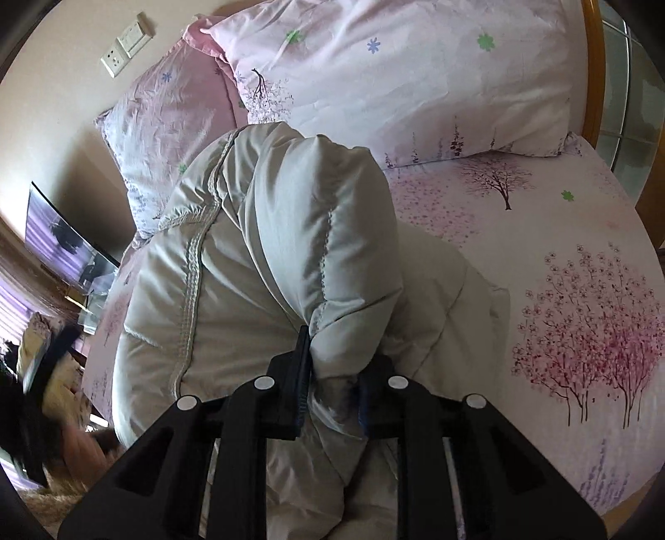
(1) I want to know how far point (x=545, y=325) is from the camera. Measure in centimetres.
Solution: 18.0
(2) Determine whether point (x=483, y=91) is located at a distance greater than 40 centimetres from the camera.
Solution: no
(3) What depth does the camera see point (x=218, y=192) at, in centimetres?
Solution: 15.5
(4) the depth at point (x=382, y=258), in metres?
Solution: 0.088
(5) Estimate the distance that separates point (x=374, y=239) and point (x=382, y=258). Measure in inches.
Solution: 0.3
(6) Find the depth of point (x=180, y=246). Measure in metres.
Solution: 0.148
